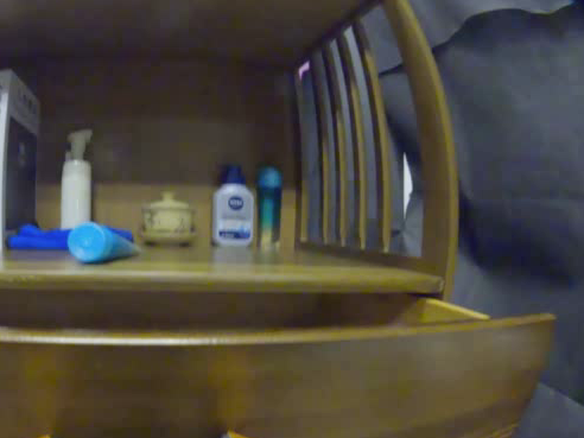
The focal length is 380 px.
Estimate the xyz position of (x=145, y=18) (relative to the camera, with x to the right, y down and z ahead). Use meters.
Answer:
(-0.161, -0.336, 0.442)

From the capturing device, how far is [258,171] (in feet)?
2.038

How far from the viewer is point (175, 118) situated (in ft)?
1.898

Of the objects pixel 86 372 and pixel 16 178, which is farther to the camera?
pixel 16 178

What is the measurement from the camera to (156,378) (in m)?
0.114

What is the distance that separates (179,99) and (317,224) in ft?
1.030

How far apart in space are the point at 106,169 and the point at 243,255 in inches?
11.21

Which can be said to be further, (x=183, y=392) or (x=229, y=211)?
(x=229, y=211)

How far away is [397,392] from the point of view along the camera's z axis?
0.157 m

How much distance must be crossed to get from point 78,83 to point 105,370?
0.590m

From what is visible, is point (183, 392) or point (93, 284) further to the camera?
point (93, 284)

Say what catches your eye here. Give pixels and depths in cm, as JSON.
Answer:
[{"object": "wooden drawer", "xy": [132, 392], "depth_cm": 11.1}, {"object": "countertop", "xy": [132, 272], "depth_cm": 23.0}]

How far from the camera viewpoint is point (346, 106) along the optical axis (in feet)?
1.696

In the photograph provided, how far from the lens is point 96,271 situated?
0.224 m

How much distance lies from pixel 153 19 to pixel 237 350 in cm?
52.3

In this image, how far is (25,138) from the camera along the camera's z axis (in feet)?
1.403

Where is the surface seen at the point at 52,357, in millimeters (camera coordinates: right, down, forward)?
(-77, 52, 100)

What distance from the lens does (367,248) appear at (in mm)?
454
